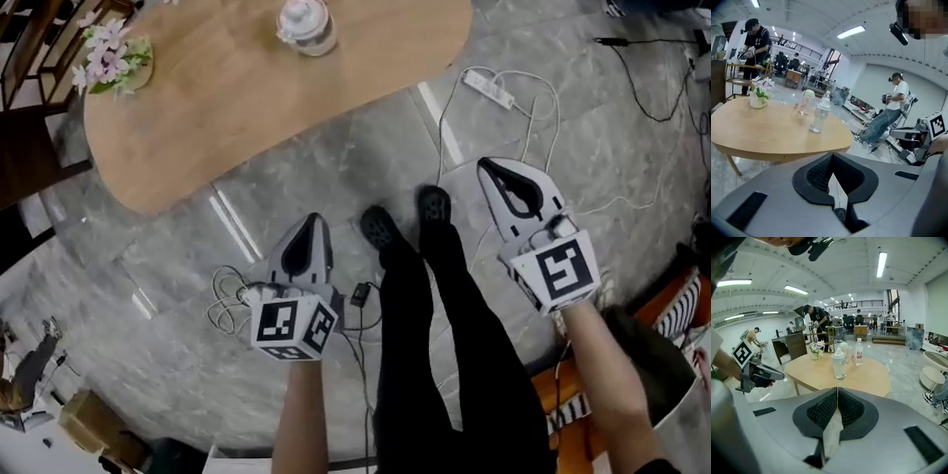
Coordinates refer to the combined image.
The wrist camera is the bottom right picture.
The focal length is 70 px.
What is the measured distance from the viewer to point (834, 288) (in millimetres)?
2631

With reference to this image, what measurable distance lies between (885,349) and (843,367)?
2.241 m

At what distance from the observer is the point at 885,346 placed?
78.53 inches

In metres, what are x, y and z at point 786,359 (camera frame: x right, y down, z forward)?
(-1.443, 0.135, 2.172)

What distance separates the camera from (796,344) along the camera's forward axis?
4.836ft

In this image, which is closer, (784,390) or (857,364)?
(857,364)

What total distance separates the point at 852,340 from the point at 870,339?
962mm

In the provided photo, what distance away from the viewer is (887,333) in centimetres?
290.9

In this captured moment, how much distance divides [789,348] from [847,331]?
370.2cm

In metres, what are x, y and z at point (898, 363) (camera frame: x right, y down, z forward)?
(1.437, 0.185, 1.041)

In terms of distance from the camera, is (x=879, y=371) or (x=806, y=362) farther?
(x=806, y=362)

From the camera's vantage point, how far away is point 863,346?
7.866 ft

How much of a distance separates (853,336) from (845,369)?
11.044 ft

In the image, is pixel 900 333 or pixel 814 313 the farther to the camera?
pixel 900 333

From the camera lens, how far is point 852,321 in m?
3.838

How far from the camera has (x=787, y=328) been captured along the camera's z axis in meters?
4.087

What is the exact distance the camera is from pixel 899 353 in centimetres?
139.0
